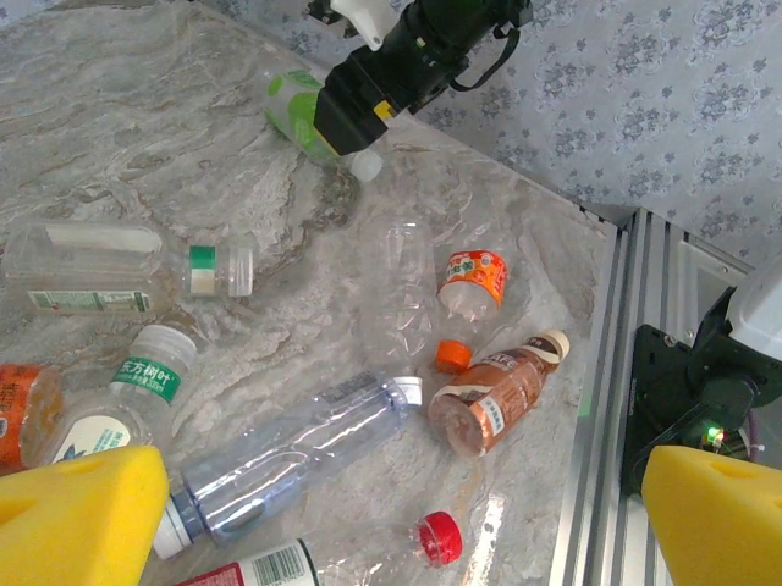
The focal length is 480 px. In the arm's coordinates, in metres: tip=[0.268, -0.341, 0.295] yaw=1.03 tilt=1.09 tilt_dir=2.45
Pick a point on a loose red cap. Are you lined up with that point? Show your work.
Loose red cap: pixel (440, 537)
Going straight down, the gripper lands at: (296, 578)
Error right in the picture ≈ 0.092 m
Error up in the picture ≈ 0.026 m
Picture right, in the arm's axes = (cos(yaw), sin(yaw)) = (cos(1.03), sin(1.03)) = (0.515, 0.857)
Picture up, in the arm's axes = (-sin(yaw), cos(yaw)) = (-0.857, 0.515)
Move = error right * picture right + error up * picture up = 0.092 * (0.515, 0.857) + 0.026 * (-0.857, 0.515) = (0.025, 0.092) m
New position = tip + move = (0.268, -0.341) + (0.025, 0.092) = (0.293, -0.249) m
Length of the move = sqrt(0.025^2 + 0.092^2) = 0.095 m
Lined up (within 0.02 m)? 0.095 >= 0.02, so no
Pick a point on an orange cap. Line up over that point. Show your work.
Orange cap: pixel (452, 357)
Going straight down, the gripper lands at: (296, 578)
Error right in the picture ≈ 0.114 m
Error up in the picture ≈ 0.169 m
Picture right, in the arm's axes = (cos(yaw), sin(yaw)) = (cos(1.03), sin(1.03)) = (0.515, 0.857)
Picture up, in the arm's axes = (-sin(yaw), cos(yaw)) = (-0.857, 0.515)
Move = error right * picture right + error up * picture up = 0.114 * (0.515, 0.857) + 0.169 * (-0.857, 0.515) = (-0.086, 0.185) m
New position = tip + move = (0.268, -0.341) + (-0.086, 0.185) = (0.182, -0.156) m
Length of the move = sqrt((-0.086)^2 + 0.185^2) = 0.204 m
Lined up to begin with (within 0.02 m)? 0.204 >= 0.02, so no
